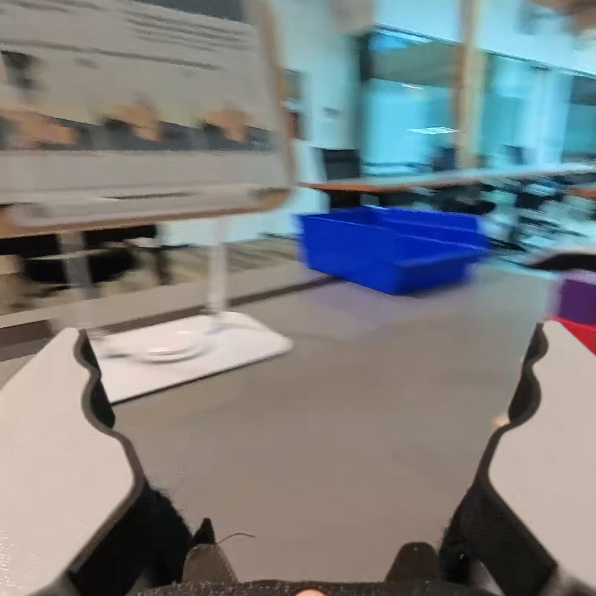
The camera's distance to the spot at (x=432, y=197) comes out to 2.83 meters.
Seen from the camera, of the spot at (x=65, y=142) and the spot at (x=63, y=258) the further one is the spot at (x=63, y=258).
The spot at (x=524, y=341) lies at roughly 0.44 meters from the camera.
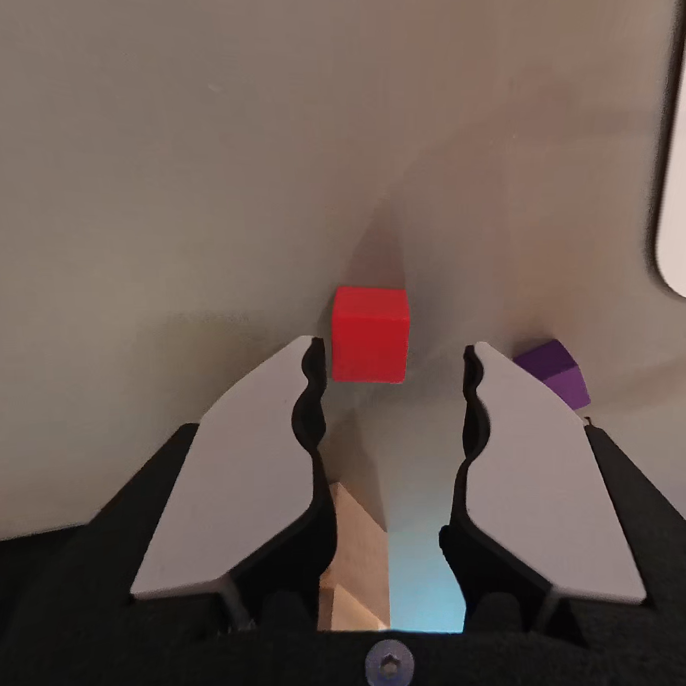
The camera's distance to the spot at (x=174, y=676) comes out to 0.05 meters.
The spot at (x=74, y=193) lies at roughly 0.15 meters from the camera.
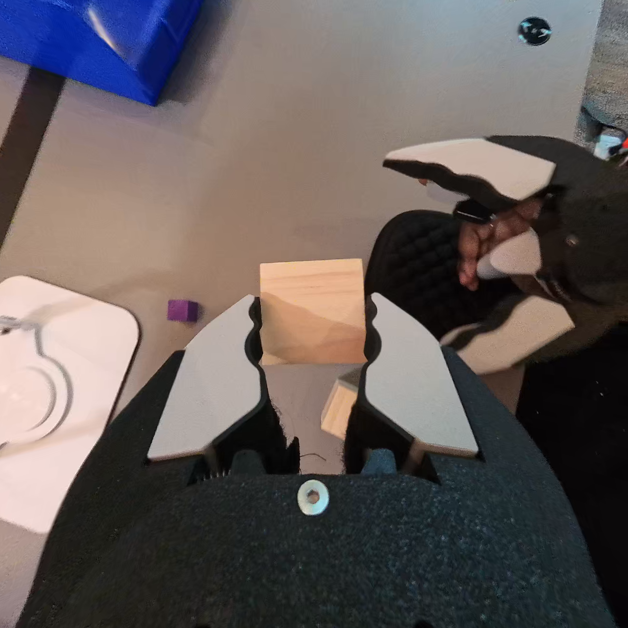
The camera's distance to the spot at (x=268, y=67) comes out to 0.30 meters.
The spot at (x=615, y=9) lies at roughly 1.07 meters from the camera.
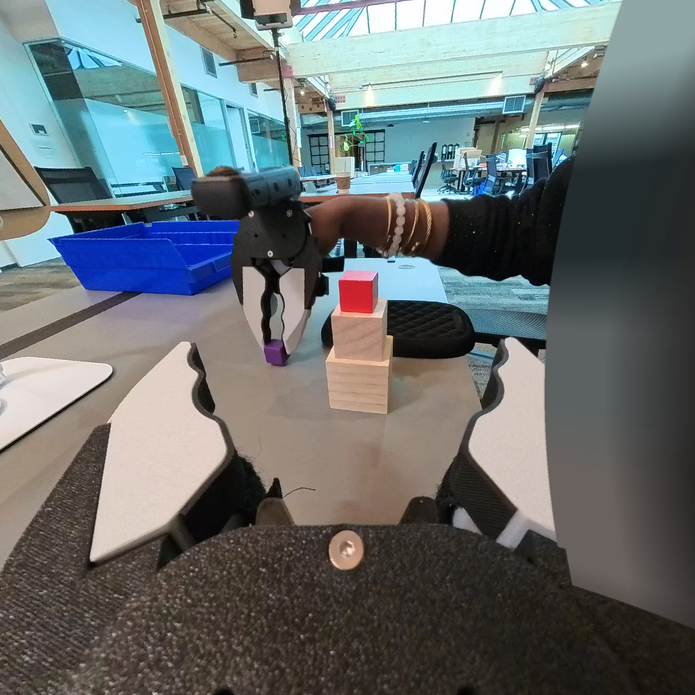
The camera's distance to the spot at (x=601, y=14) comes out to 4.31 meters.
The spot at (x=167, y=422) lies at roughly 0.08 meters from the camera.
